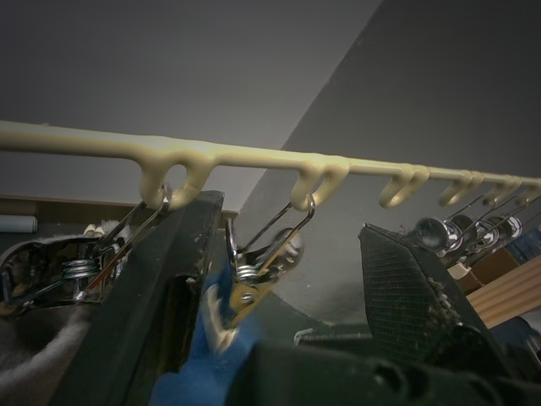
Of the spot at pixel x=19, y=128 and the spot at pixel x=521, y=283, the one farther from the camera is the spot at pixel x=521, y=283.
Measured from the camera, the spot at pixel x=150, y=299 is 2.4 inches away.
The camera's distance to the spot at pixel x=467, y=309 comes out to 2.7 inches.
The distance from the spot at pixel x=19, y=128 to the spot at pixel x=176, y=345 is 2.2 inches.
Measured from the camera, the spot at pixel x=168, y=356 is 2.7 inches away.
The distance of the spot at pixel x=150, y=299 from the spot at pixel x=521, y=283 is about 19.6 inches.
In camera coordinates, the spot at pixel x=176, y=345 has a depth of 2.7 inches.
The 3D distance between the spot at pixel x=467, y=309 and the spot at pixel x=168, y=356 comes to 2.5 inches.
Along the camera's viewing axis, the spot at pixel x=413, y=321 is 2.9 inches out.
